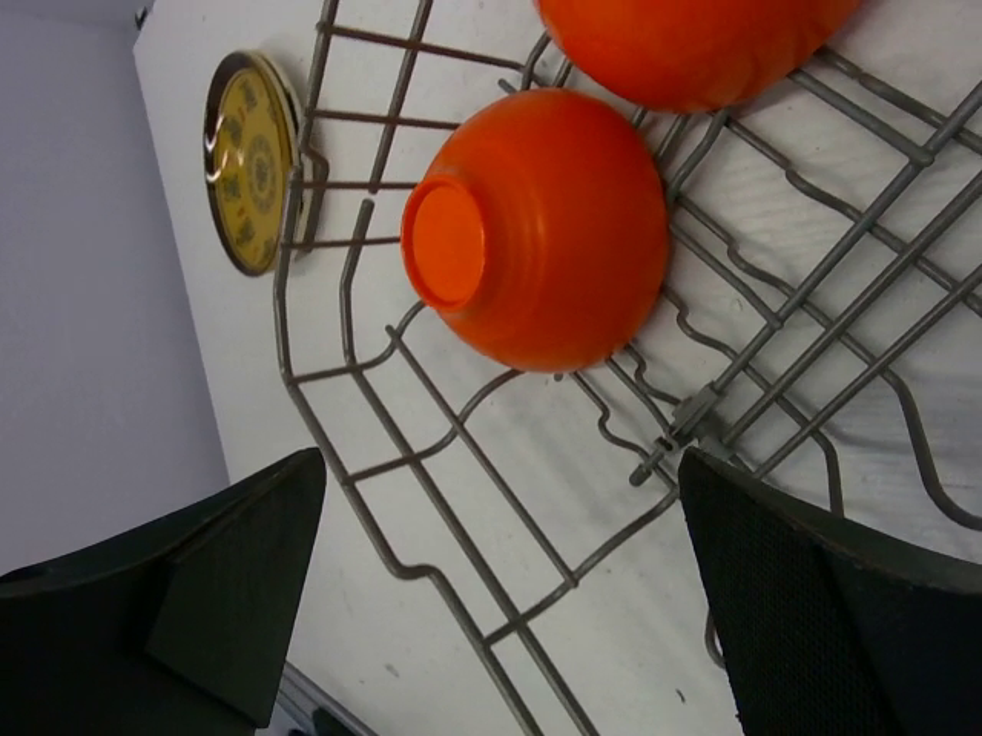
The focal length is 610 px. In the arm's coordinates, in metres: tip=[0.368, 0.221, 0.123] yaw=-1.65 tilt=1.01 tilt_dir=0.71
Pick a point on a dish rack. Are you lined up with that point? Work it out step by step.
Dish rack: at (680, 420)
Where the gripper would land if it went straight down: (708, 385)
Gap right in the image ≈ -0.011 m
Gap up in the image ≈ -0.016 m
Image right, in the arm's axes = (cos(yaw), sin(yaw)) = (cos(-1.65), sin(-1.65)) = (-0.079, -0.997)
Image up, in the arm's axes = (-sin(yaw), cos(yaw)) = (0.997, -0.079)
Move = gap right × image right + gap up × image up = -0.011 × (-0.079, -0.997) + (-0.016) × (0.997, -0.079) = (-0.015, 0.012) m
Goal = tip + move = (0.368, 0.221) + (-0.015, 0.012) = (0.353, 0.233) m
Distance to move = √((-0.015)² + 0.012²) = 0.019 m
Lined up (within 0.02 m)? 0.019 < 0.02, so yes
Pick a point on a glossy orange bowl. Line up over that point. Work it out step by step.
Glossy orange bowl: at (537, 223)
Where the gripper would land if it went straight down: (708, 385)
Gap right in the image ≈ -0.034 m
Gap up in the image ≈ 0.054 m
Image right, in the arm's axes = (cos(yaw), sin(yaw)) = (cos(-1.65), sin(-1.65)) = (-0.079, -0.997)
Image up, in the arm's axes = (-sin(yaw), cos(yaw)) = (0.997, -0.079)
Move = gap right × image right + gap up × image up = -0.034 × (-0.079, -0.997) + 0.054 × (0.997, -0.079) = (0.057, 0.030) m
Goal = tip + move = (0.368, 0.221) + (0.057, 0.030) = (0.425, 0.251) m
Distance to move = √(0.057² + 0.030²) = 0.064 m
Lined up to begin with (within 0.02 m)? 0.064 ≥ 0.02, so no
